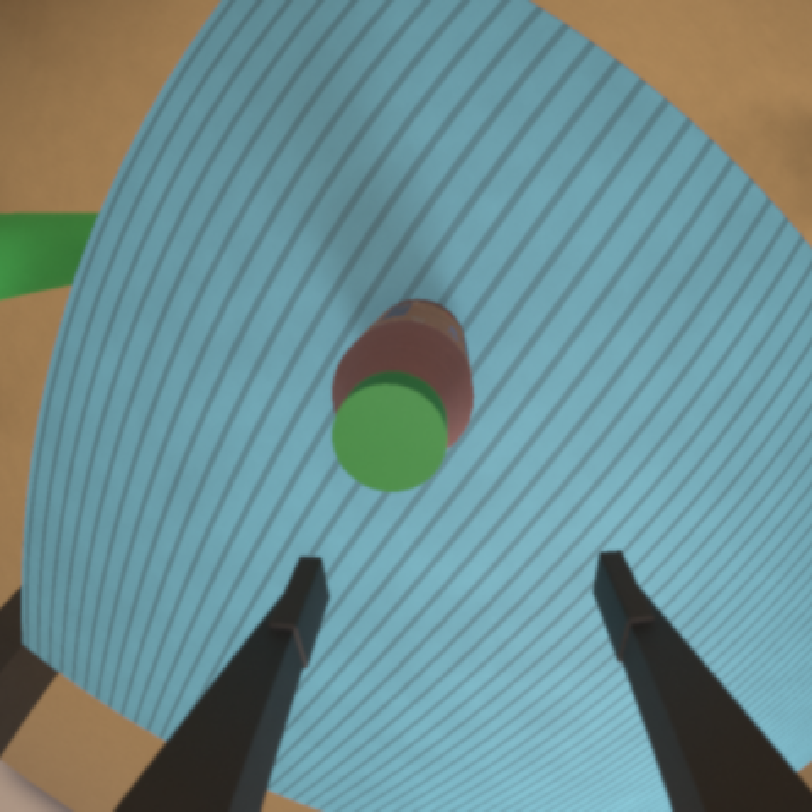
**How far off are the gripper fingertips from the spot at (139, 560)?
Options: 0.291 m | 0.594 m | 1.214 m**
0.291 m

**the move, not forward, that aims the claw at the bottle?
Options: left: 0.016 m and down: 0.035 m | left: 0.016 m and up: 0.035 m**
left: 0.016 m and up: 0.035 m

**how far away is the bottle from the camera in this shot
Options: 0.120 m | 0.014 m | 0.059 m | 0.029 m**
0.120 m

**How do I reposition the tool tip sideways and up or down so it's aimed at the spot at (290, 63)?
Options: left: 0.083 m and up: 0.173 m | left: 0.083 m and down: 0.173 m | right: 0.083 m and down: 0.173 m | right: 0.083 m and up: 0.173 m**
left: 0.083 m and up: 0.173 m

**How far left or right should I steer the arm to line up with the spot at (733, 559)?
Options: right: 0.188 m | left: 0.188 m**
right: 0.188 m

